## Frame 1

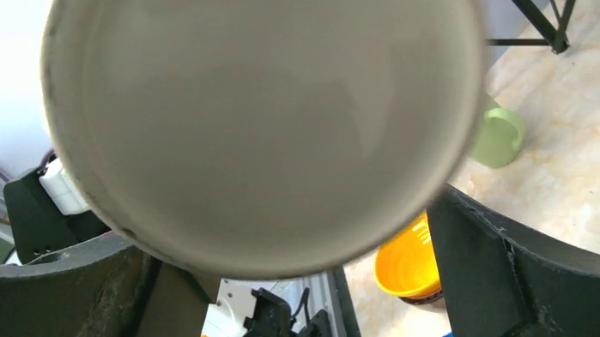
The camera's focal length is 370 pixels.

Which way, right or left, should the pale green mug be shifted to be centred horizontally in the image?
Left
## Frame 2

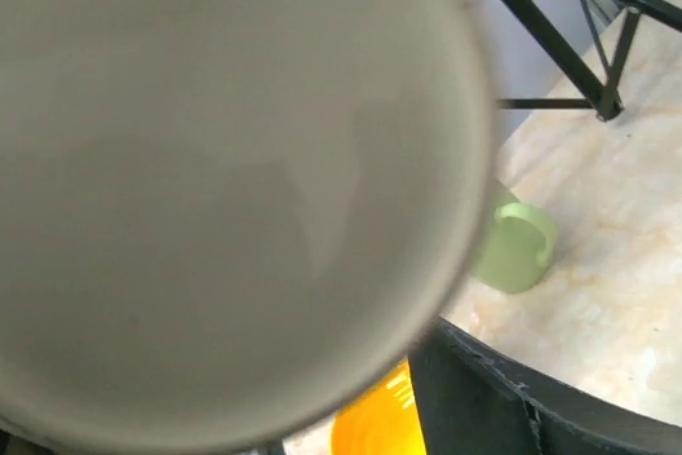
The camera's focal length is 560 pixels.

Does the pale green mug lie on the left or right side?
Right
